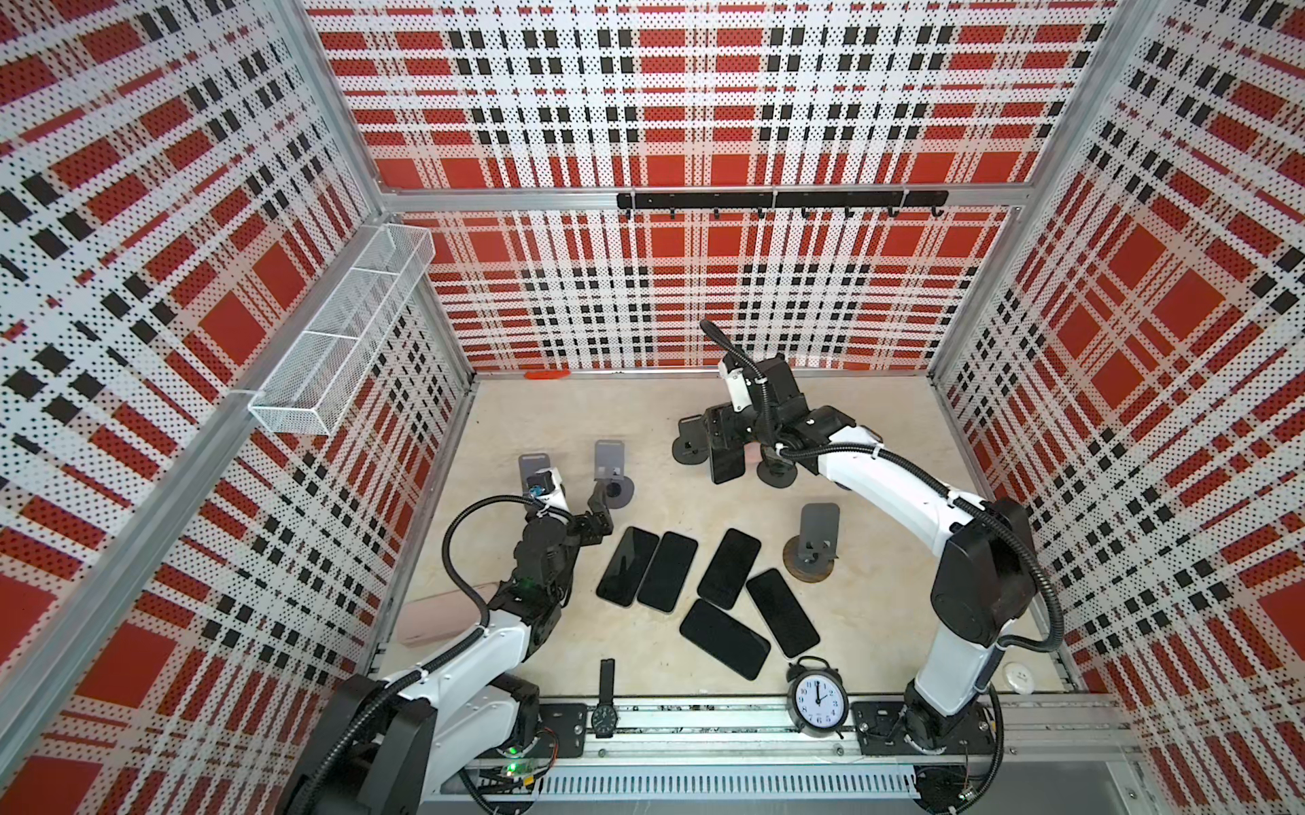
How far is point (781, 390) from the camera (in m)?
0.661
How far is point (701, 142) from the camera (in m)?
0.849
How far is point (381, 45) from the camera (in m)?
0.744
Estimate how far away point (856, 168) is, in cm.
89.1
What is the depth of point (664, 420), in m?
1.132
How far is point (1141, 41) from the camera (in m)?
0.719
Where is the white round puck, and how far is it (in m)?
(1016, 674), 0.793 m
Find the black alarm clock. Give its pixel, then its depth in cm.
(816, 697), 75.6 cm
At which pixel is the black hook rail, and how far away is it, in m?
(671, 202), 0.904 m
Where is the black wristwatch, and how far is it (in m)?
(605, 716), 0.760 m
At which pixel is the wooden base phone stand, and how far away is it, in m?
(811, 555), 0.871 m
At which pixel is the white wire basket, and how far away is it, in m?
(308, 389), 0.695 m
